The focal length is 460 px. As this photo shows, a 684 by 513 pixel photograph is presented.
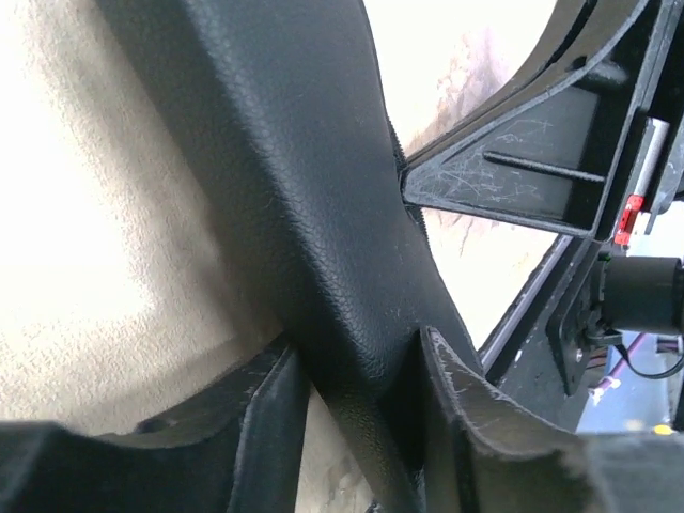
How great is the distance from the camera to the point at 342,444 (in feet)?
0.560

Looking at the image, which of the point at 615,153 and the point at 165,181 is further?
the point at 615,153

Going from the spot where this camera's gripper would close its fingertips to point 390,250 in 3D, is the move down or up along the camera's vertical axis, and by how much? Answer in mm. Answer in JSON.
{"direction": "up", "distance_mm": 27}

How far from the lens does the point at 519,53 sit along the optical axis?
272mm

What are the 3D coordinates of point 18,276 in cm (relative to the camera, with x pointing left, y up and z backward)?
(6.6, -0.4, -10.0)

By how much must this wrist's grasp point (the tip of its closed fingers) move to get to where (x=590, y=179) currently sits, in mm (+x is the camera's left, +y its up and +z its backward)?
(-90, 56, -22)

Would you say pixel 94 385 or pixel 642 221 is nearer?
pixel 94 385

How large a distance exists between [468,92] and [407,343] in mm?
148

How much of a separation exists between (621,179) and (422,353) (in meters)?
0.113

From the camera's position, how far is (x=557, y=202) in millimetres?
181

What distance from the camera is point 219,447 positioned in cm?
6.4

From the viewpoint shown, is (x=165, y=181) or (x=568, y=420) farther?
(x=568, y=420)

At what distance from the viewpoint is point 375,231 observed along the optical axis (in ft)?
0.458

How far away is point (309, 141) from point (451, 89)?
12.7cm

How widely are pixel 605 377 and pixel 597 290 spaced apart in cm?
10.6

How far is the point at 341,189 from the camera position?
0.127m

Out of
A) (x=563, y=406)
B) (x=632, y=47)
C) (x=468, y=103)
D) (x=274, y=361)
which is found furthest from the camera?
(x=563, y=406)

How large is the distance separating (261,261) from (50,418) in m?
0.056

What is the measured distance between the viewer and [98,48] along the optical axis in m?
0.109

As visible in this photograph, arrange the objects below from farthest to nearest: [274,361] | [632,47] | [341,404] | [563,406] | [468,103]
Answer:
[563,406] > [468,103] > [632,47] > [341,404] > [274,361]

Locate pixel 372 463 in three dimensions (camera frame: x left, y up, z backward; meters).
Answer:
(-0.009, -0.062, -0.137)

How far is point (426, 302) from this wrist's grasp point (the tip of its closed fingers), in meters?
0.027

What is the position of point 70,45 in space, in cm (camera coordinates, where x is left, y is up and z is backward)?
(5.8, 4.6, -10.5)

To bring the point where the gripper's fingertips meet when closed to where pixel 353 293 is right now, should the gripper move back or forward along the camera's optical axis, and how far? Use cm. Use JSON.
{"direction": "back", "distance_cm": 2.4}

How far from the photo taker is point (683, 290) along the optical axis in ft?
1.022

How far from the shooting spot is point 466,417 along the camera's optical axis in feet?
0.244

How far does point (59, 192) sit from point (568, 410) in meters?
0.357
